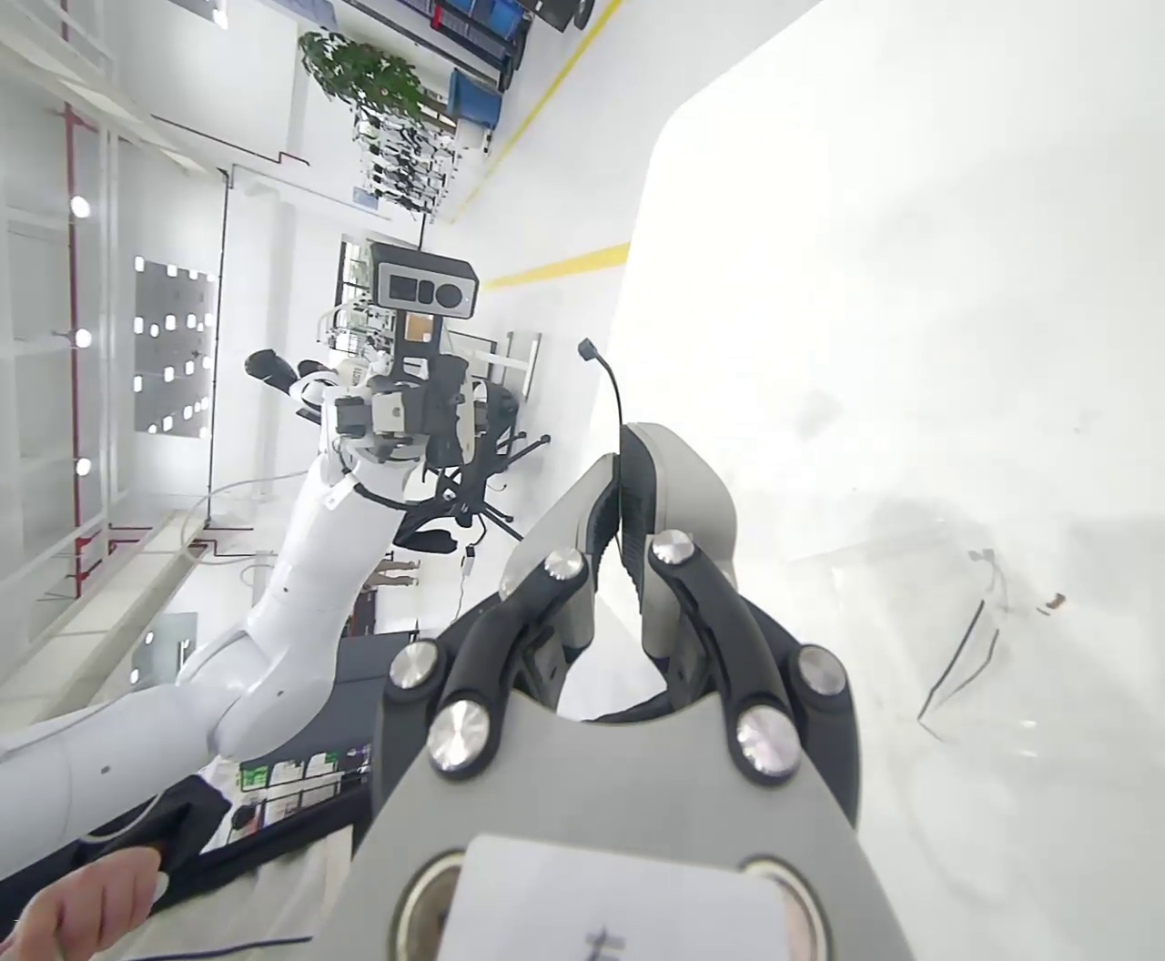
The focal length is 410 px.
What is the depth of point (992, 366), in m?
0.206
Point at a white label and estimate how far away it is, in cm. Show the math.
Position in the image: (523, 902)
Endpoints: (454, 898), (781, 898)
Apparent size = 781 − 454 = 327 px
Actual size ≈ 3.6 cm
Depth = focal length × actual size ÷ apparent size = 410 × 3.6 ÷ 327 = 4.5 cm
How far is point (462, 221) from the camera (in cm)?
528.7
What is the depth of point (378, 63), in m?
4.016
